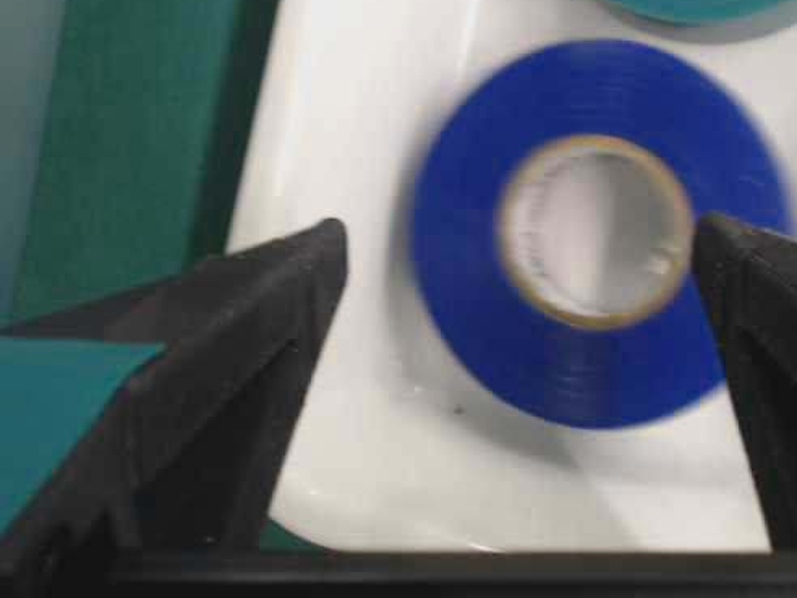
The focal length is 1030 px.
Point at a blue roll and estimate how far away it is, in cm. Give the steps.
Location: (592, 370)
Edge pixels: (512, 403), (669, 55)
Apparent size = sqrt((669 - 512)^2 + (403 - 55)^2) = 382 px
Actual size: about 7.4 cm
Depth = focal length * actual size / apparent size = 1030 * 7.4 / 382 = 20.0 cm
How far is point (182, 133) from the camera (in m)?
0.24
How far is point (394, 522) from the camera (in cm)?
19.9
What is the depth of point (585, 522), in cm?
20.6
